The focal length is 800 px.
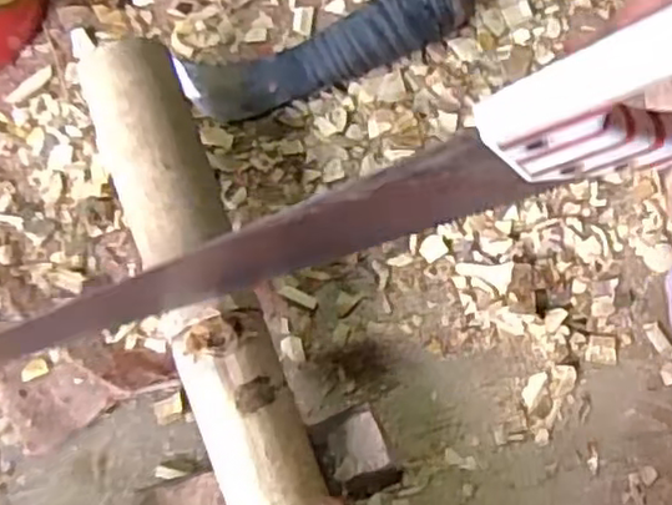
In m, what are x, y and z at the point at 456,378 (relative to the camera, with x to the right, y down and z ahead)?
(0.081, 0.083, 0.520)

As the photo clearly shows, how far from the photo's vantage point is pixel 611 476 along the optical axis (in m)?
0.492

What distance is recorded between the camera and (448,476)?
19.99 inches

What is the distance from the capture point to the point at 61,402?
54.0cm

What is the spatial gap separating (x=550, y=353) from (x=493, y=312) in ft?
0.151

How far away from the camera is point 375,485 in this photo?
1.651 ft

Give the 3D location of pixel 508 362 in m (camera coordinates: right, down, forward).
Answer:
(0.115, 0.073, 0.516)

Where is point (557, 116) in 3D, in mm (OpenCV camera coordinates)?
(88, -53, 309)

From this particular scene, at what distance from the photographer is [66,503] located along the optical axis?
1.765 ft

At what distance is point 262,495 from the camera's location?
45.0cm

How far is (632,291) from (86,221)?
36.5 cm

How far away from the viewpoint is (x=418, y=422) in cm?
51.8

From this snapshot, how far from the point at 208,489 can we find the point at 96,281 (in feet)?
0.519

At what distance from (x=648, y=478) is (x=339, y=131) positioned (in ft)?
1.004

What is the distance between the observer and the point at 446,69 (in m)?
0.548

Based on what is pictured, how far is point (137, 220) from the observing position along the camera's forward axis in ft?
1.571
